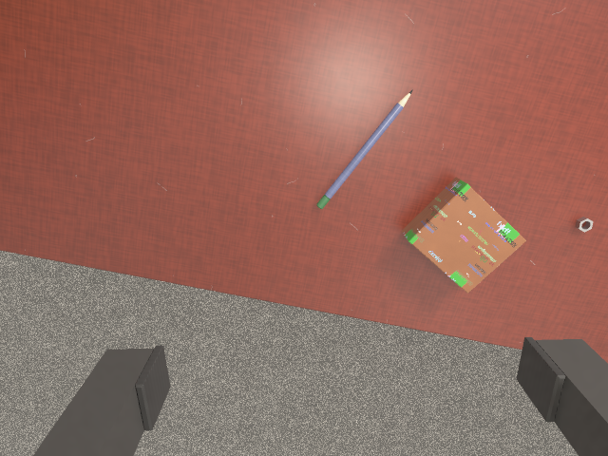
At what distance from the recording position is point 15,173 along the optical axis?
405 millimetres

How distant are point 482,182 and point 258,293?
256 millimetres

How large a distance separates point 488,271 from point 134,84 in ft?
1.246

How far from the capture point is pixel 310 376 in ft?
5.247

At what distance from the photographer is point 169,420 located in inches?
65.62

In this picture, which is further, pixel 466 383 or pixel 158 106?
pixel 466 383

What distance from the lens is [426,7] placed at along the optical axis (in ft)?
1.177

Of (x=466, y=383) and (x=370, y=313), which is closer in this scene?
(x=370, y=313)

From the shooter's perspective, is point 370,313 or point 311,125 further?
point 370,313

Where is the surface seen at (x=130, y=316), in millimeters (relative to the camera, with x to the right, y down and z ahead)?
(-634, 325, 1513)

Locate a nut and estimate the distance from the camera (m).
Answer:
(586, 226), 0.421 m

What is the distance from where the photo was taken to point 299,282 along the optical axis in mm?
444

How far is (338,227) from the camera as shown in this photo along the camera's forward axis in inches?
16.69

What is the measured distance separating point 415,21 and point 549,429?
74.41 inches

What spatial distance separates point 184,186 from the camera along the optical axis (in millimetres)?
410

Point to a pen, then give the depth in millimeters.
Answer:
(363,151), 391 millimeters

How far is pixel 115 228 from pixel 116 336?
1290 mm

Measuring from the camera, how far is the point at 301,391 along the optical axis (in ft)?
5.323

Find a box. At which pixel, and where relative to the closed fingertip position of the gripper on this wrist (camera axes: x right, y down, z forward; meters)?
(463, 235), offset (0.140, -0.030, 0.280)

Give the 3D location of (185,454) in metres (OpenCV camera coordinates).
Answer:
(-0.493, 0.945, 1.725)
